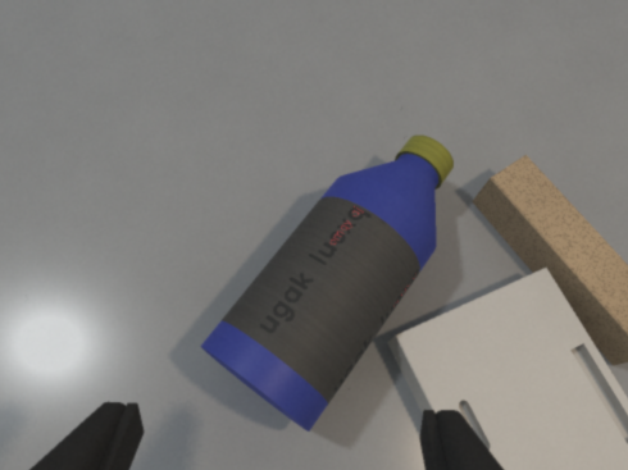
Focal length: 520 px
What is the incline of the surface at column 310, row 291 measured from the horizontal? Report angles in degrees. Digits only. 4
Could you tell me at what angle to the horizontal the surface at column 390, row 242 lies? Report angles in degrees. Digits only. 24
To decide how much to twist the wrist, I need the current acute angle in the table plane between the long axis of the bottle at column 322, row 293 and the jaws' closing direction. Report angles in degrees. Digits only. 55
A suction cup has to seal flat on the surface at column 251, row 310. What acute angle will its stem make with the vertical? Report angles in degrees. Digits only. 37
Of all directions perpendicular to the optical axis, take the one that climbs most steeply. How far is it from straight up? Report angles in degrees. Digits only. 68
